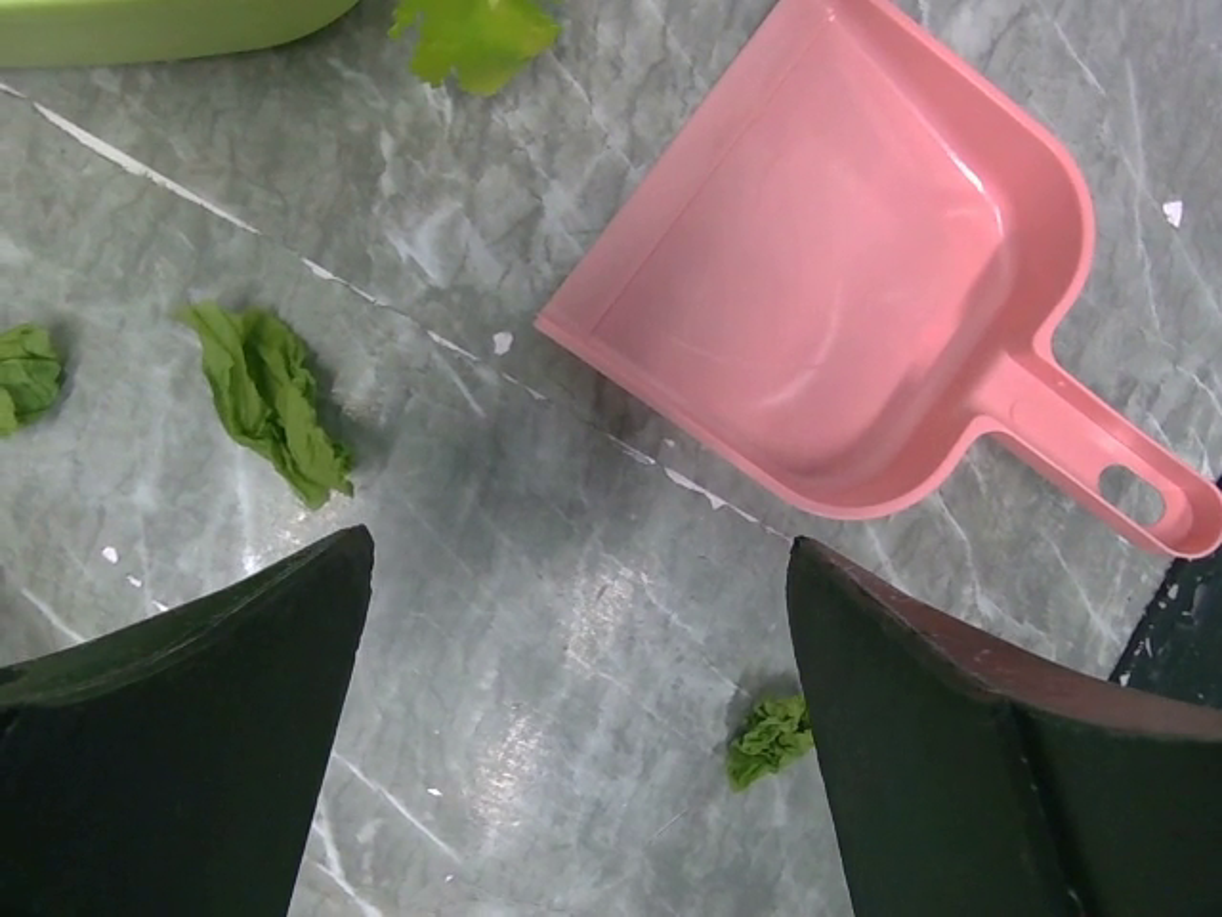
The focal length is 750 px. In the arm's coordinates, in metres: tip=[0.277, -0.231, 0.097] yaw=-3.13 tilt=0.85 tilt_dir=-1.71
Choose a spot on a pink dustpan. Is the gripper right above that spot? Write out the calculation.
Pink dustpan: pixel (837, 277)
Spot straight below the gripper: (544, 507)
Error right in the picture ≈ 0.095 m
Error up in the picture ≈ 0.075 m
Picture right, in the arm's axes = (cos(yaw), sin(yaw)) = (cos(-3.13), sin(-3.13)) = (-1.000, -0.012)
Picture up, in the arm's axes = (-sin(yaw), cos(yaw)) = (0.012, -1.000)
Move = error right · picture right + error up · picture up = 0.095 · (-1.000, -0.012) + 0.075 · (0.012, -1.000) = (-0.094, -0.076) m
Target = tip + move = (0.277, -0.231) + (-0.094, -0.076) = (0.183, -0.307) m
Length of the move = √((-0.094)² + (-0.076)²) = 0.121 m
Lined up (within 0.02 m)? 0.121 ≥ 0.02, so no
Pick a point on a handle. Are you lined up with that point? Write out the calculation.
Handle: pixel (1054, 421)
Spot straight below the gripper: (544, 507)
Error right in the picture ≈ 0.156 m
Error up in the picture ≈ 0.028 m
Picture right, in the arm's axes = (cos(yaw), sin(yaw)) = (cos(-3.13), sin(-3.13)) = (-1.000, -0.012)
Picture up, in the arm's axes = (-sin(yaw), cos(yaw)) = (0.012, -1.000)
Move = error right · picture right + error up · picture up = 0.156 · (-1.000, -0.012) + 0.028 · (0.012, -1.000) = (-0.156, -0.030) m
Target = tip + move = (0.277, -0.231) + (-0.156, -0.030) = (0.121, -0.261) m
Length of the move = √((-0.156)² + (-0.030)²) = 0.159 m
Lined up (within 0.02 m)? 0.159 ≥ 0.02, so no
